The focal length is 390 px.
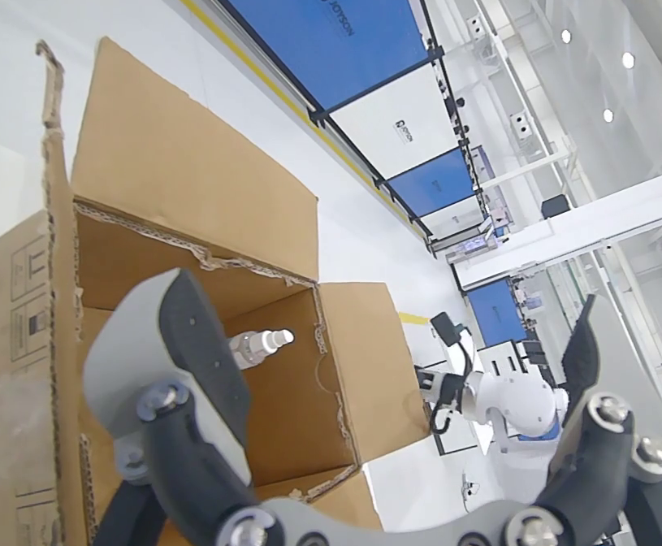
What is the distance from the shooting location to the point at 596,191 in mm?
5764

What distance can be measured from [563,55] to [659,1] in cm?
210.4

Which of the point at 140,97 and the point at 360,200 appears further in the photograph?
the point at 360,200

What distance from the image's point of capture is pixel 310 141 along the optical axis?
2.970 metres

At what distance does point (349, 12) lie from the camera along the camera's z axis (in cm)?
235.4

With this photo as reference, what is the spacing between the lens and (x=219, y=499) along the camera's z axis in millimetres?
69

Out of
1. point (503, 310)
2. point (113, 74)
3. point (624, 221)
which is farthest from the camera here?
point (503, 310)

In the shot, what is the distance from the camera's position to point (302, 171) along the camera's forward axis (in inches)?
105.02

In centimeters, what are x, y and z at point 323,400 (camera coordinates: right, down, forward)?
(-0.8, 15.3, 47.0)

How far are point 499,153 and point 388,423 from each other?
6.689 metres

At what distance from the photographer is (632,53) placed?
4.763 metres

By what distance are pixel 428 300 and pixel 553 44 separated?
17.521ft

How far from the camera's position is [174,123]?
345mm

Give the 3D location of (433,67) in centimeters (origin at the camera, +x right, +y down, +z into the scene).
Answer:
(76.0, -154.9, 283.9)

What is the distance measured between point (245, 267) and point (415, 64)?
2.912 meters

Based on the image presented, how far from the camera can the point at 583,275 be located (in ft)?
19.977

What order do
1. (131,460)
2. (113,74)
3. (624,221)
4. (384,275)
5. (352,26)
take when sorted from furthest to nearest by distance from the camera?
(624,221) → (384,275) → (352,26) → (113,74) → (131,460)

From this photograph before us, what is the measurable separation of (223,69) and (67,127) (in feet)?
3.846

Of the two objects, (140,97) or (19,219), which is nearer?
(140,97)

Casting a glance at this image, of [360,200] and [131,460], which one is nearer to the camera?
[131,460]

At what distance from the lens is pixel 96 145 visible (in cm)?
28.3

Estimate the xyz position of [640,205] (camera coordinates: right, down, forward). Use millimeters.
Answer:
(3981, -891, 4433)

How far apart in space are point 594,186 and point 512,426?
6870 millimetres
